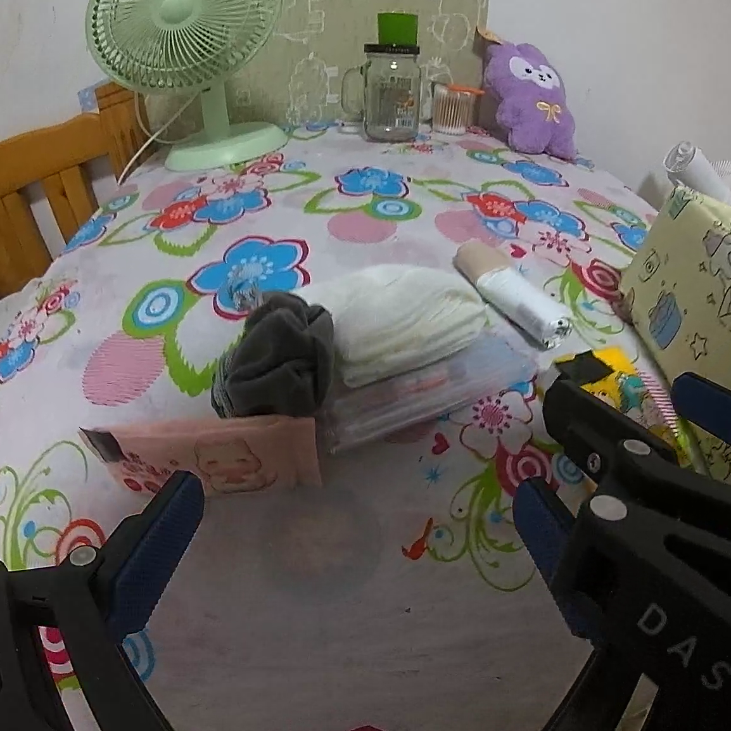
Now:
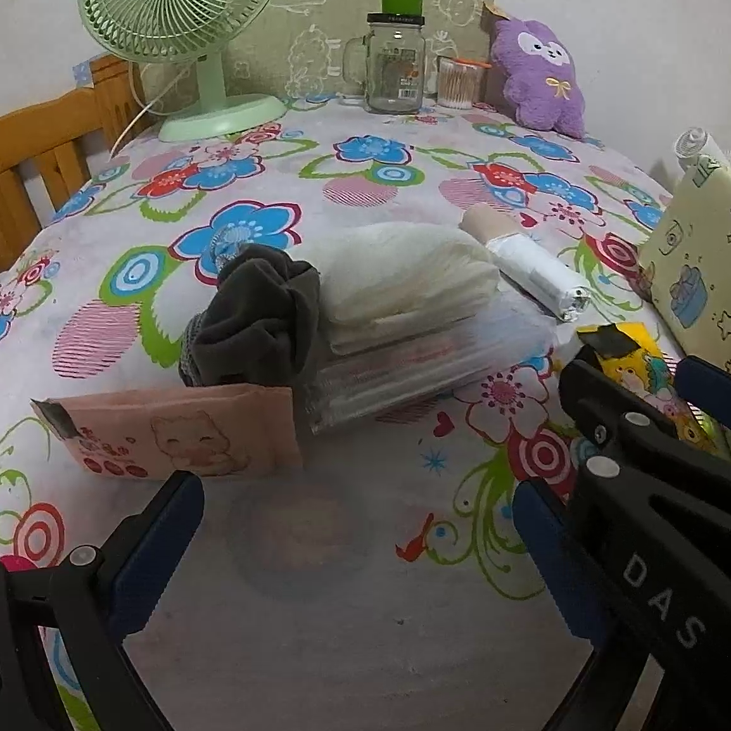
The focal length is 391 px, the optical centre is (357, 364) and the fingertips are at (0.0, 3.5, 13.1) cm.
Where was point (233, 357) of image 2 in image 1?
[265, 393]
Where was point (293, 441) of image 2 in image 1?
[315, 462]
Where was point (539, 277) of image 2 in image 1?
[525, 310]
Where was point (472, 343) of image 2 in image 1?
[466, 373]
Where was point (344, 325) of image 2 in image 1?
[355, 362]
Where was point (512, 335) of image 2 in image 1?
[501, 364]
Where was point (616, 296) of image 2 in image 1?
[598, 320]
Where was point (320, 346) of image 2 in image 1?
[336, 381]
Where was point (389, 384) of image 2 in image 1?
[394, 411]
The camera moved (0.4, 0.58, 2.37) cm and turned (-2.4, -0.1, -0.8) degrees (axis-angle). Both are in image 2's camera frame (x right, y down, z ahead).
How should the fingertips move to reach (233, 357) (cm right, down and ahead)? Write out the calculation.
Same point in image 1: (265, 393)
Lens distortion: small
Corrected for the turn = (265, 393) rotated by (2.4, 0.1, 0.8) degrees = (266, 375)
Disparity in x = 266 - 233 = 33 px
Pixels from centre = 266 - 357 = -91 px
Depth = (focal length * move right - pixels from centre * move ahead) / disparity = (391 * 0.4 - (-91) * 2.37) / 33 = (156.4 - (-215.67)) / 33 = 372.07 / 33 = 11.3 cm
Right of the camera = (x - centre x) * depth / focal length = (233 - 357) * 11.3 / 391 = -3.6 cm
Down from the camera = (y - centre y) * depth / focal length = (357 - 364) * 11.3 / 391 = -0.2 cm
From the fingertips = (right, down, depth) - fingertips = (-3.6, -0.2, 11.3) - (0.0, 3.5, 13.1) = (-3.6, -3.7, -1.8) cm
If I closed now, would that point be between the fingertips? no
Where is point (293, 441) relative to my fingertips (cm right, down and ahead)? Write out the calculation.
Same point in image 1: (315, 462)
Lens distortion: small
Corrected for the turn = (315, 462) rotated by (2.4, 0.1, 0.8) degrees = (315, 444)
Disparity in x = 315 - 293 = 22 px
Pixels from centre = 315 - 357 = -42 px
Depth = (focal length * move right - pixels from centre * move ahead) / disparity = (391 * 0.4 - (-42) * 2.37) / 22 = (156.4 - (-99.54)) / 22 = 255.94 / 22 = 11.6 cm
Right of the camera = (x - centre x) * depth / focal length = (293 - 357) * 11.6 / 391 = -1.9 cm
Down from the camera = (y - centre y) * depth / focal length = (441 - 364) * 11.6 / 391 = 2.3 cm
From the fingertips = (right, down, depth) - fingertips = (-1.9, 2.3, 11.6) - (0.0, 3.5, 13.1) = (-1.9, -1.2, -1.5) cm
If I closed now, would that point be between the fingertips? maybe
